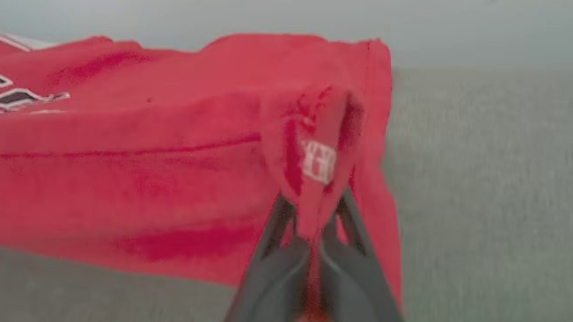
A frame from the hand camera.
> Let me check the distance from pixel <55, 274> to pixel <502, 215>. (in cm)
Best guess: 23.5 cm.
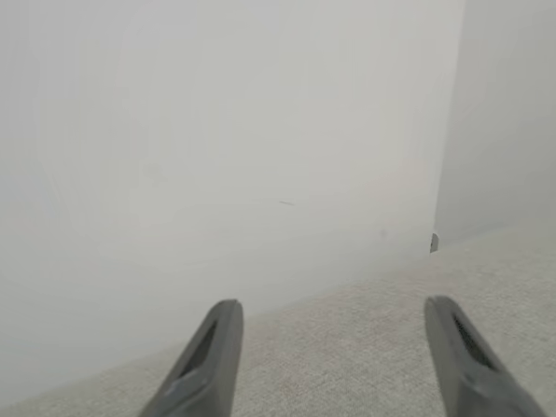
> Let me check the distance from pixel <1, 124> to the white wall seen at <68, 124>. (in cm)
Best guess: 3.9 cm.
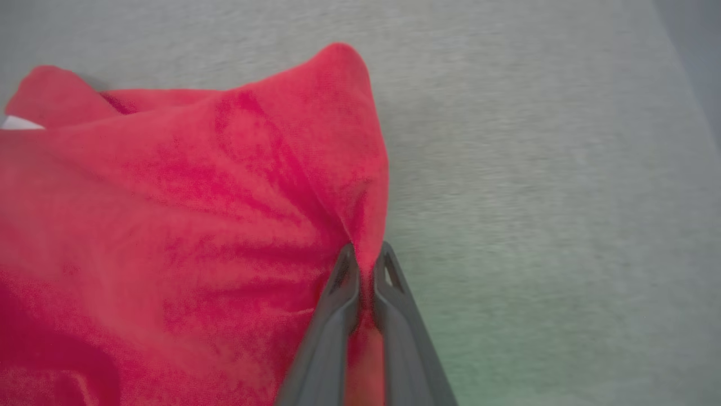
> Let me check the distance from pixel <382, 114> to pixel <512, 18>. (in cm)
Best guess: 10.3 cm.
